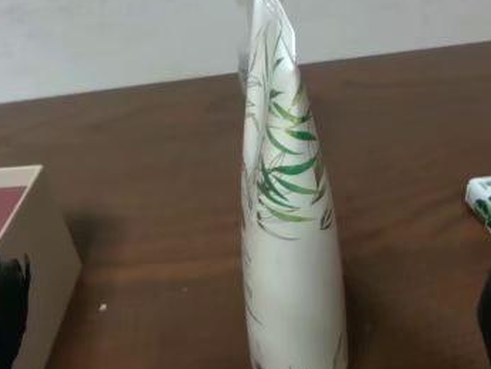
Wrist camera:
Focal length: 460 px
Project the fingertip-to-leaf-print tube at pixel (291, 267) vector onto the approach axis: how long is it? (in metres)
0.069 m.
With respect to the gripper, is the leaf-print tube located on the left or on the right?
Right.
